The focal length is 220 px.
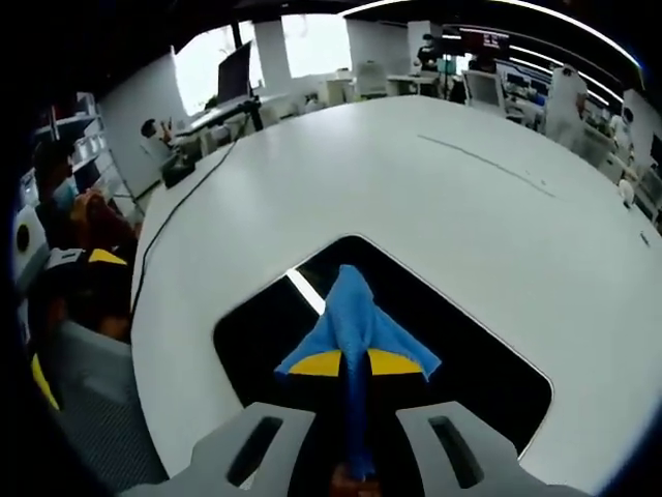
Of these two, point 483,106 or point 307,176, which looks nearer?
point 307,176

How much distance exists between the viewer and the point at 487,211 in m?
0.213

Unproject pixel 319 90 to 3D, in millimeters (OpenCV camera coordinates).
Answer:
(-577, -3578, 3806)

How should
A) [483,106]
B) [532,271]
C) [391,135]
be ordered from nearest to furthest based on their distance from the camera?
[532,271] → [391,135] → [483,106]

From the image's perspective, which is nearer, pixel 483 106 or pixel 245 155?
pixel 245 155

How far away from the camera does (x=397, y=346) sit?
11.3 cm

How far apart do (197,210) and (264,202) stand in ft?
0.448

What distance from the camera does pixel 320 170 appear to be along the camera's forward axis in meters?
0.310

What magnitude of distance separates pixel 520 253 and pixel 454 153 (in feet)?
0.777

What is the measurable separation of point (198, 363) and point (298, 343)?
9.3cm

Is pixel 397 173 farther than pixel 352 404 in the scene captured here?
Yes

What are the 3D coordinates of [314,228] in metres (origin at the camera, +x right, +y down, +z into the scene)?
(-0.031, -0.026, 0.221)

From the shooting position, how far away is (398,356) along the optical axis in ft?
0.313

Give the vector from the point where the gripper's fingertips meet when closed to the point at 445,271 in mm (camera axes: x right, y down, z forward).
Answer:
(71, -40, 40)

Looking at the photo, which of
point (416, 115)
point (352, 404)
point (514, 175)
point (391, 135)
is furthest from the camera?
point (416, 115)

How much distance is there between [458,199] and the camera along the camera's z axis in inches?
9.11

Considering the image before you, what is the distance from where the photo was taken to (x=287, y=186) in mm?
288

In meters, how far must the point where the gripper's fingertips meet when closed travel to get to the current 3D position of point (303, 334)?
0.042

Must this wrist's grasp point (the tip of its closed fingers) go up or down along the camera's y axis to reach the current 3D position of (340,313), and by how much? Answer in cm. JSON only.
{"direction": "up", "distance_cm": 2.1}

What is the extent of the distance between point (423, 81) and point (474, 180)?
3.764m

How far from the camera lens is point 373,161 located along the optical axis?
31.4 cm

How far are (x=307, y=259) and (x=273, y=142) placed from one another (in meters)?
0.412

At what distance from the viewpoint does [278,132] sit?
529 mm

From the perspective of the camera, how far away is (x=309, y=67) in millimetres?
3444

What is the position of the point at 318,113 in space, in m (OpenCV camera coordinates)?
(-0.095, -0.489, 0.646)

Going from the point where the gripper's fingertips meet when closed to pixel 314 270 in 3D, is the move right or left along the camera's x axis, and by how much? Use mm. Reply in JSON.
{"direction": "left", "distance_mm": 36}

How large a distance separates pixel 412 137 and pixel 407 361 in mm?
428
